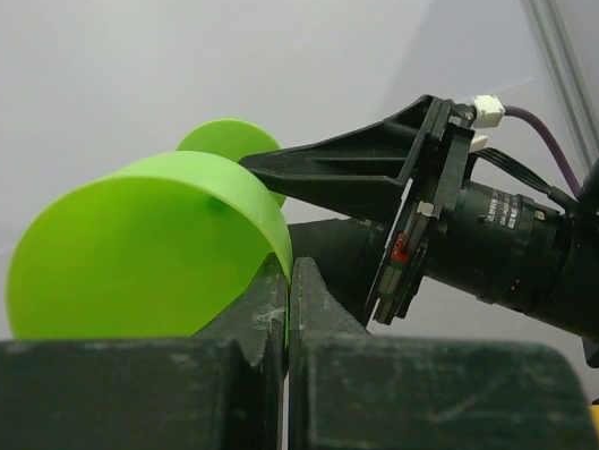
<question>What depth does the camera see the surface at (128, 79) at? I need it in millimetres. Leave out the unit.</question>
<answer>566</answer>
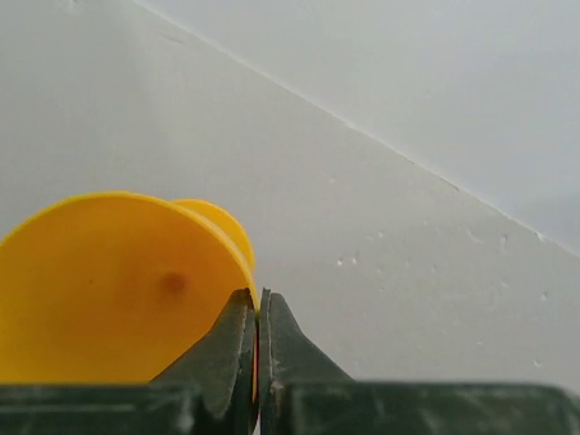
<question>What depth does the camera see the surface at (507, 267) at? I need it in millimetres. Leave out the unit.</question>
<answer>496</answer>
